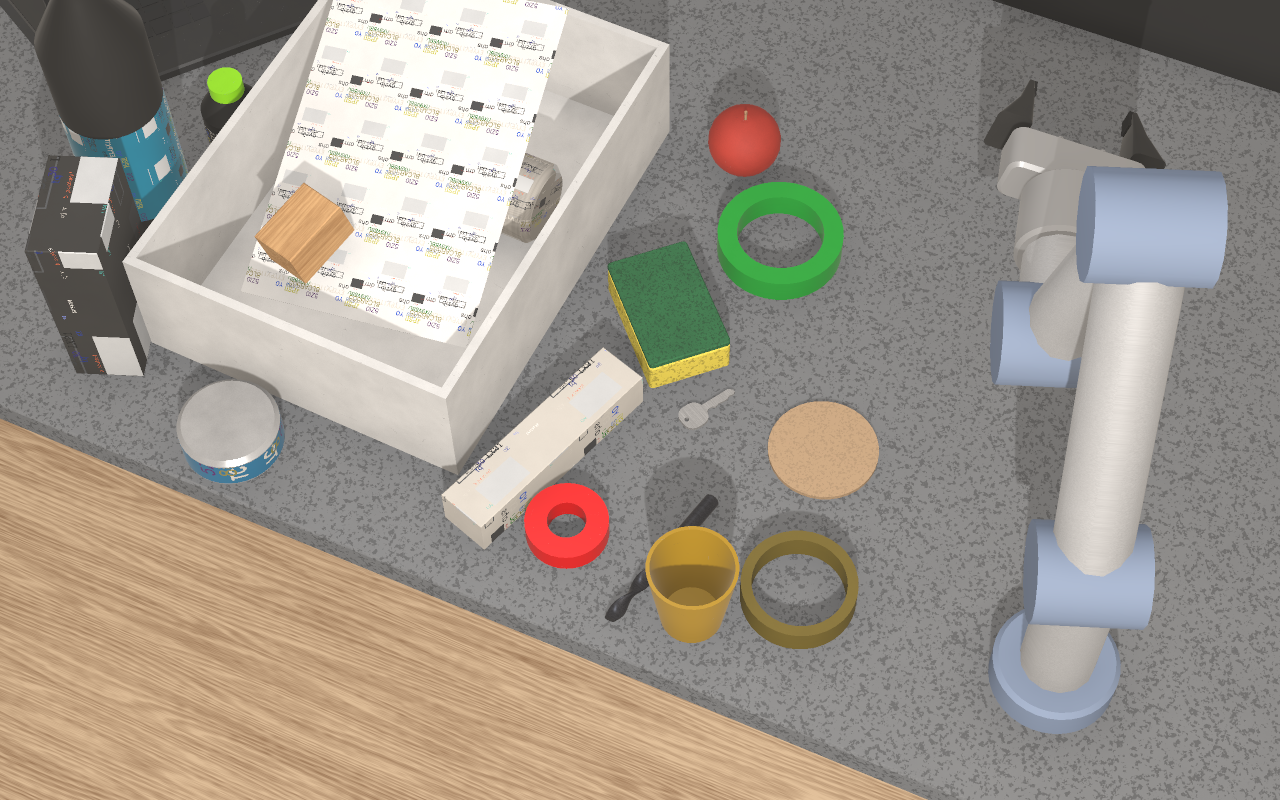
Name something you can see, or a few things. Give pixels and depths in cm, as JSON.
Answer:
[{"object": "block", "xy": [304, 233], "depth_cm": 179.2}, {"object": "coaster", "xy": [823, 450], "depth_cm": 182.1}]

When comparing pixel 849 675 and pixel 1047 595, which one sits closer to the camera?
pixel 1047 595

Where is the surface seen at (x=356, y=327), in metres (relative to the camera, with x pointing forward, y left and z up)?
(1.891, 0.244, 0.062)

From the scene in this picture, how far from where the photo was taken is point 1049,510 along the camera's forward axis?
1.794 metres

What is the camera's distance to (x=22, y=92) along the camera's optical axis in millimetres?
2035

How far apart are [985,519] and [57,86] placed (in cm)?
82.6

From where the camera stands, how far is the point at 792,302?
6.244 feet

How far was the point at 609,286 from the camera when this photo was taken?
1.900 m

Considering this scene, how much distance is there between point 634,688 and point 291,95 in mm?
911

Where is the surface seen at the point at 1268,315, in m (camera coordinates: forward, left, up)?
(1.891, -0.540, 0.073)

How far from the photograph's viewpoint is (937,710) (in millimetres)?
1702

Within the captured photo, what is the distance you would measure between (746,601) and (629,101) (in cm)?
44.5

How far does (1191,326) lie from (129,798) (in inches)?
51.71

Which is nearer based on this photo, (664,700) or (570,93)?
(570,93)

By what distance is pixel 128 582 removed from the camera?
8.623 ft

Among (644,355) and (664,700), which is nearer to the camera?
(644,355)

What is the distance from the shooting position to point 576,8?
6.829 ft

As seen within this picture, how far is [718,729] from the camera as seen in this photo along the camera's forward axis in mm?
2522
